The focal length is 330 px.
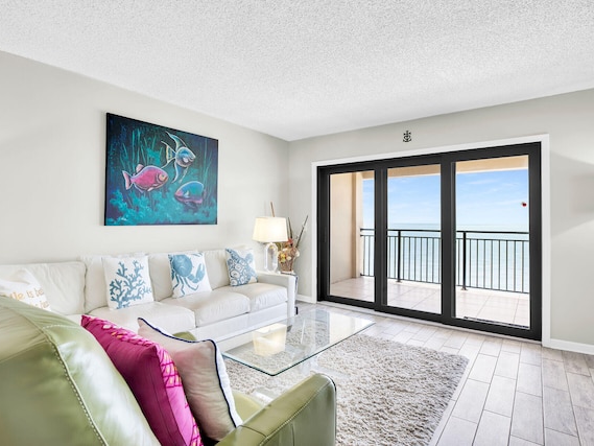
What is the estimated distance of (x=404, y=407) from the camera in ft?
7.14

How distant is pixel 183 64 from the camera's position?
9.05 ft

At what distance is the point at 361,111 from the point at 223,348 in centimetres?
300

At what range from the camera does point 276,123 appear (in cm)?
442

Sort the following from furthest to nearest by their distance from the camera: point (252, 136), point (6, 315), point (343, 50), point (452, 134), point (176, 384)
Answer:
1. point (252, 136)
2. point (452, 134)
3. point (343, 50)
4. point (176, 384)
5. point (6, 315)

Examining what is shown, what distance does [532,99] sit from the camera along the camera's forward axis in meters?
3.46

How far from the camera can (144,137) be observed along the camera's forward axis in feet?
11.1

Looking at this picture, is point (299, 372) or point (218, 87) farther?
point (218, 87)

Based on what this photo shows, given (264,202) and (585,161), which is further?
(264,202)

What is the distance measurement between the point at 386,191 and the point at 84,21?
3.58m

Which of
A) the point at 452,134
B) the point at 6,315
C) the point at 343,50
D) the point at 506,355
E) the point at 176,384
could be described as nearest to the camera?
the point at 6,315

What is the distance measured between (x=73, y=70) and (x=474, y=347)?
4.48 meters

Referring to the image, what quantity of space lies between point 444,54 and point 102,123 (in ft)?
9.95

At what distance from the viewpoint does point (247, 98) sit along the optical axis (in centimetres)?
353

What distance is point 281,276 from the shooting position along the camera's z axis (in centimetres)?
390

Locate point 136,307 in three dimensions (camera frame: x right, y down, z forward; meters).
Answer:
(-1.32, 0.70, 2.74)

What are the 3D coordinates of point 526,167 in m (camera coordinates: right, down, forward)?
(2.61, -0.63, 3.83)

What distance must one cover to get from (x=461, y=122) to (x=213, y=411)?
3969 mm

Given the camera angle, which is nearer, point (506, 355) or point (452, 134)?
point (506, 355)

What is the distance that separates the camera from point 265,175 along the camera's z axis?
16.1ft

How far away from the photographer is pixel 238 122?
4375mm

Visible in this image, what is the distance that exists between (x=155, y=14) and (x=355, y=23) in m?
1.28

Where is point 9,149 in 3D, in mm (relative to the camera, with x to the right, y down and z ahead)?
(-2222, -566, 2564)
